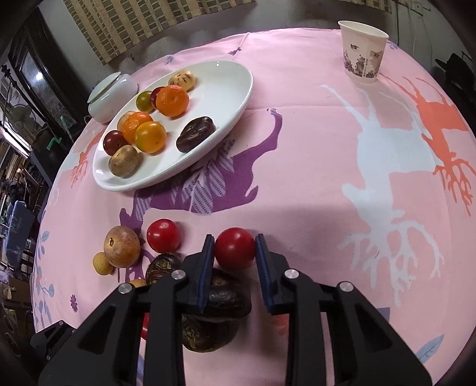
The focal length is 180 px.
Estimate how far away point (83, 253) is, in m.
0.18
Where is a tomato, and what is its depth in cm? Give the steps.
Position in the image: (235, 248)
Edge pixels: (235, 227), (235, 269)
Apparent span = 269 - 227 = 42 px
Real span ≈ 2.8 cm
Distance = focal length · real span / apparent span = 180 · 2.8 / 42 = 12.0 cm
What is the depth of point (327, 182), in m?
0.14
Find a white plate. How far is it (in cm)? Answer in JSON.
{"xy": [220, 94], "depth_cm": 22.5}
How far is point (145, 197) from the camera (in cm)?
18.3
